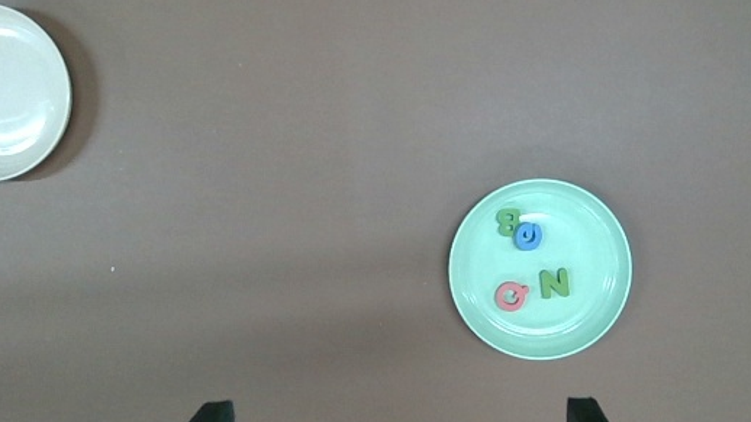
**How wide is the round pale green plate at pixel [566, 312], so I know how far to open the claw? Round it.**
around 20 centimeters

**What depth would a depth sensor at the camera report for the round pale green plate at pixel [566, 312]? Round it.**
around 63 centimeters

